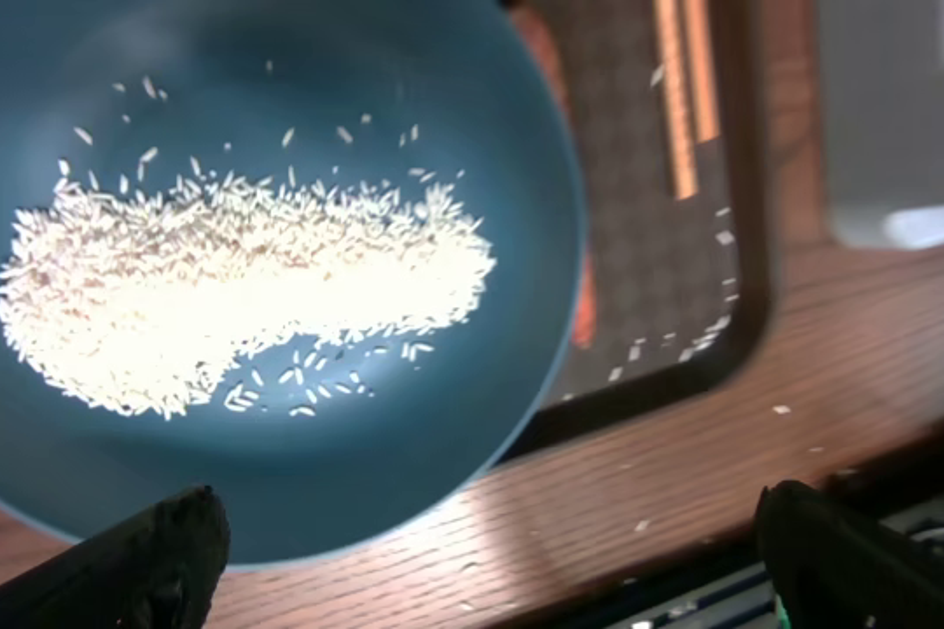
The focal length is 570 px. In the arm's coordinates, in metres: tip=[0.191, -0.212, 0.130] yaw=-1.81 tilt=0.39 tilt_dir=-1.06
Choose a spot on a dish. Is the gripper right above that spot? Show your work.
Dish: at (277, 262)
Spot straight below the gripper: (387, 337)
Error right in the image ≈ -0.038 m
Error up in the image ≈ 0.030 m
Image right, in the arm's axes = (cos(yaw), sin(yaw)) = (cos(-1.81), sin(-1.81)) = (-0.237, -0.972)
Image up, in the arm's axes = (-sin(yaw), cos(yaw)) = (0.972, -0.237)
Move = error right * image right + error up * image up = -0.038 * (-0.237, -0.972) + 0.030 * (0.972, -0.237) = (0.038, 0.030) m
Target = tip + move = (0.191, -0.212) + (0.038, 0.030) = (0.229, -0.182) m
Length of the move = sqrt(0.038^2 + 0.030^2) = 0.048 m
Lined up (within 0.02 m)? 0.048 >= 0.02, so no
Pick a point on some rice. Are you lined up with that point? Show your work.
Rice: at (242, 289)
Spot straight below the gripper: (387, 337)
Error right in the image ≈ -0.051 m
Error up in the image ≈ 0.020 m
Image right, in the arm's axes = (cos(yaw), sin(yaw)) = (cos(-1.81), sin(-1.81)) = (-0.237, -0.972)
Image up, in the arm's axes = (-sin(yaw), cos(yaw)) = (0.972, -0.237)
Move = error right * image right + error up * image up = -0.051 * (-0.237, -0.972) + 0.020 * (0.972, -0.237) = (0.032, 0.045) m
Target = tip + move = (0.191, -0.212) + (0.032, 0.045) = (0.223, -0.167) m
Length of the move = sqrt(0.032^2 + 0.045^2) = 0.055 m
Lined up (within 0.02 m)? 0.055 >= 0.02, so no
